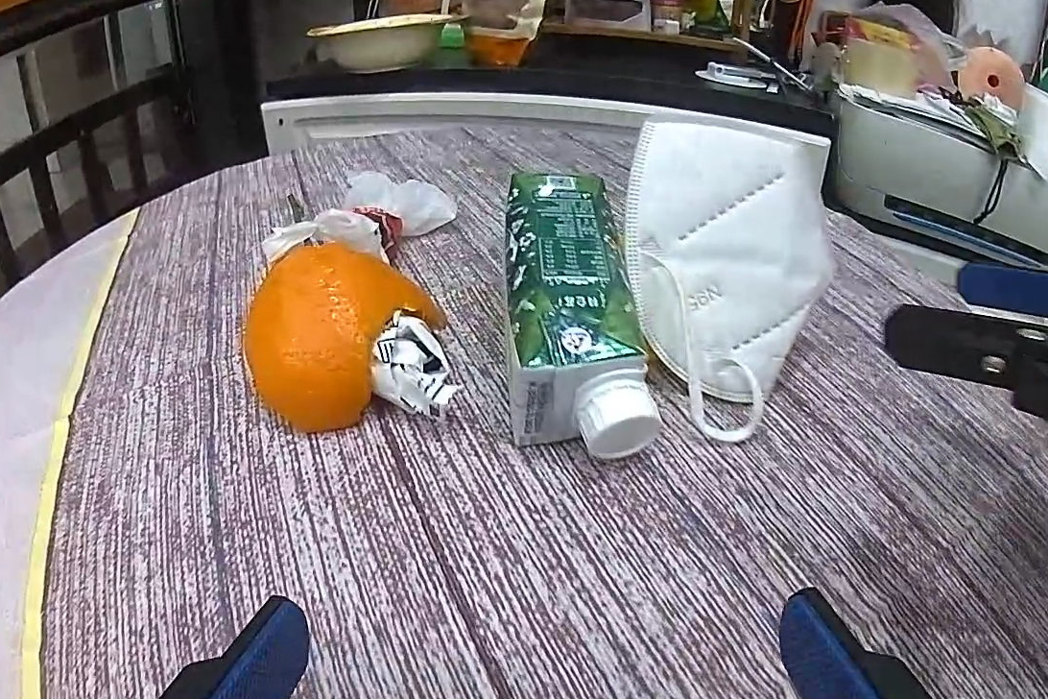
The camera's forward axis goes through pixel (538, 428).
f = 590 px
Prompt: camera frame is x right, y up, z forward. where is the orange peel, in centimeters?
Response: [-8.7, 3.7, 21.4]

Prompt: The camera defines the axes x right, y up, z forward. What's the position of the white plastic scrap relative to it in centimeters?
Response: [-8.6, 13.5, 32.7]

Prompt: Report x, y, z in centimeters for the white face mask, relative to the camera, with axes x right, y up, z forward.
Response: [7.7, 7.4, 22.2]

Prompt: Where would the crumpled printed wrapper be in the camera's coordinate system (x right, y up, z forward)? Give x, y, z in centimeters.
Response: [-5.2, 2.7, 22.9]

